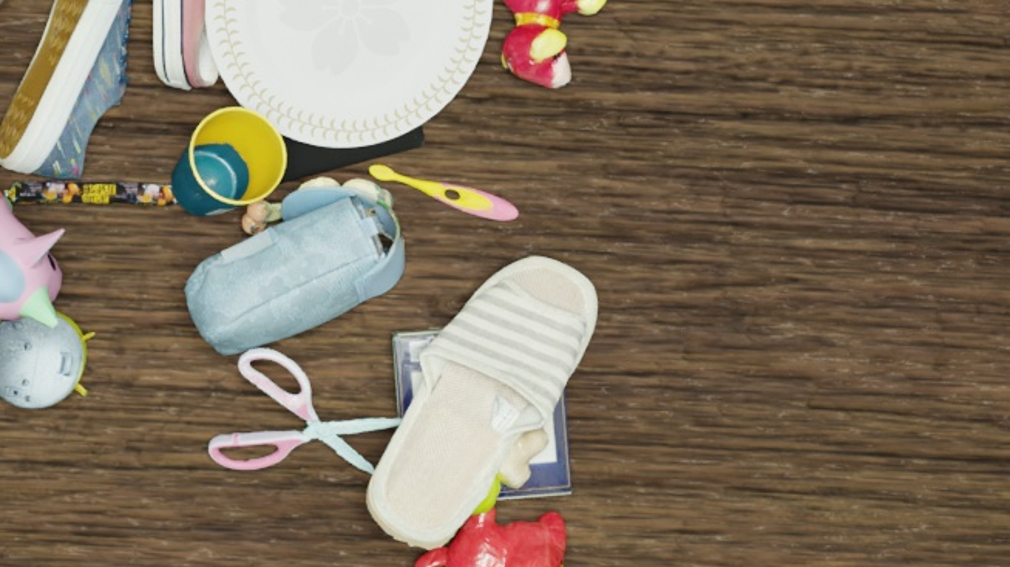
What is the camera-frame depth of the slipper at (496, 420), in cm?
113.8
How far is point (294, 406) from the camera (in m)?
1.17
